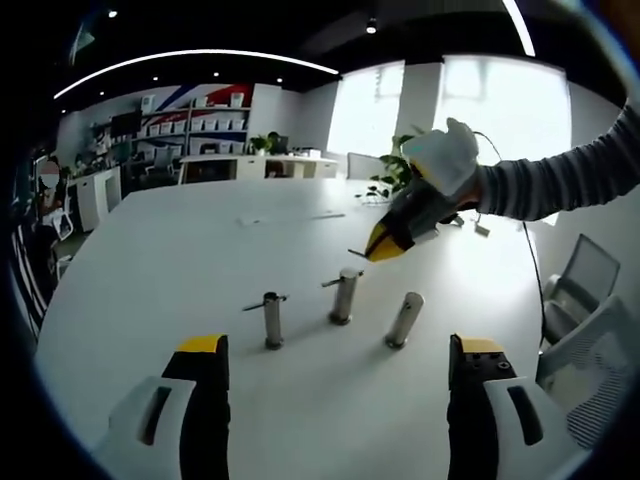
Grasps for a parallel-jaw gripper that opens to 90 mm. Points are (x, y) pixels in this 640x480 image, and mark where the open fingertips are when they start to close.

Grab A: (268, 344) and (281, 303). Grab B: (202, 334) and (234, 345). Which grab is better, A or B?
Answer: A

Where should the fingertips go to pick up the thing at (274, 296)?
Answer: [[253, 321], [291, 321]]

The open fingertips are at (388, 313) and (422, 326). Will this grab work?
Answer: Yes

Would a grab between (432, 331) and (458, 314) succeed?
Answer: No

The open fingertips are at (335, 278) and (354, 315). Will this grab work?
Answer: Yes

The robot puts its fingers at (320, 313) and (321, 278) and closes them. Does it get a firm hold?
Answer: No

